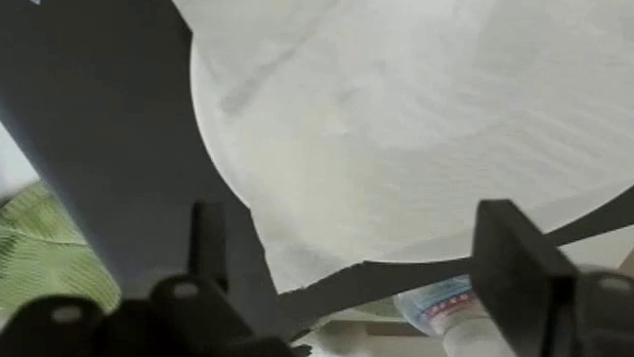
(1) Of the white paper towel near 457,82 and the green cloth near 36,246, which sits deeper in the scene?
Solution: the green cloth
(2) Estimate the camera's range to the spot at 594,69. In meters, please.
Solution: ~0.242 m
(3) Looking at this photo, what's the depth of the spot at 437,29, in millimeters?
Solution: ~224 mm
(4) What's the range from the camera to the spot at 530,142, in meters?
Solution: ~0.255 m
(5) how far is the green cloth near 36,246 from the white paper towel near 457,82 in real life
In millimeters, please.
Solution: ~397 mm
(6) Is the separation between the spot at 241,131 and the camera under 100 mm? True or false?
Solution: false
